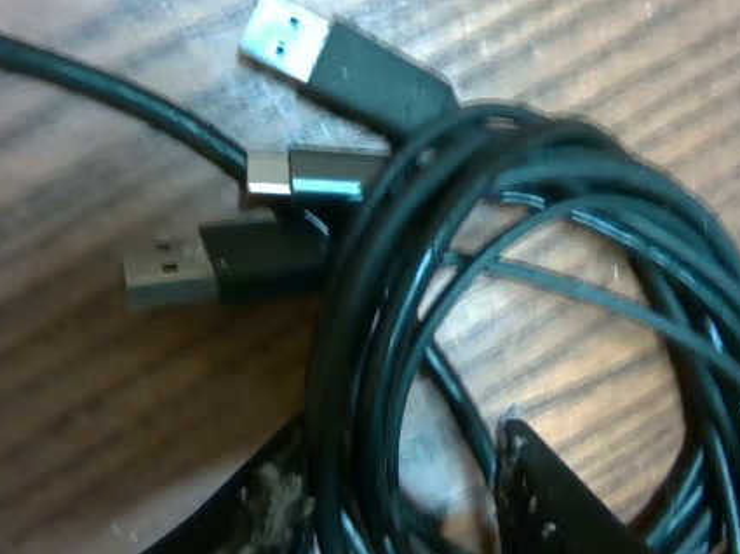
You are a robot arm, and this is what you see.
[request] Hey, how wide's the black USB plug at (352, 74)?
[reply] The black USB plug at (352, 74) is approximately 15mm in width.
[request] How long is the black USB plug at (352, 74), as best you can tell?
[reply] Measured along its longest side, the black USB plug at (352, 74) is about 38mm.
